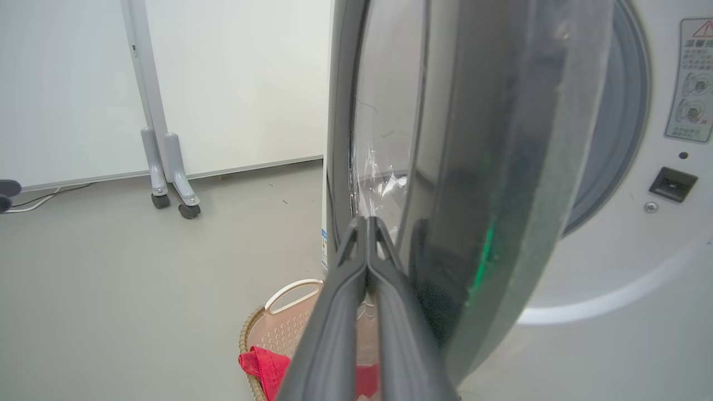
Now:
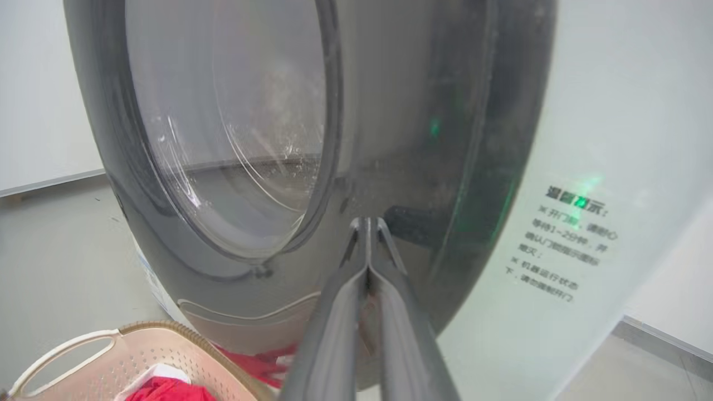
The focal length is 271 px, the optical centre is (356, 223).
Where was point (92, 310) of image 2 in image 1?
[279, 267]
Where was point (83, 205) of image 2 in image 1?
[260, 189]
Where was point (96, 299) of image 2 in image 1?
[279, 260]
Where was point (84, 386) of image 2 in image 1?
[299, 314]
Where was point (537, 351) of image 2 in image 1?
out of view
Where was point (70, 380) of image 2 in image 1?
[294, 308]
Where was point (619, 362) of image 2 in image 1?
out of view
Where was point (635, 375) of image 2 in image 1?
out of view
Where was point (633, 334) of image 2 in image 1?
out of view
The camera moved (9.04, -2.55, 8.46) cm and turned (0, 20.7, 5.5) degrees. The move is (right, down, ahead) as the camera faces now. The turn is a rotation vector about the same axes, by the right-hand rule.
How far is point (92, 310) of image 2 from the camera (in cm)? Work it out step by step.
Same point in image 1: (279, 267)
Lens distortion: too large to triangulate
Depth: about 52.2 cm
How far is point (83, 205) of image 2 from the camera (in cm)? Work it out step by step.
Same point in image 1: (260, 189)
Lens distortion: too large to triangulate
Depth: about 87.2 cm
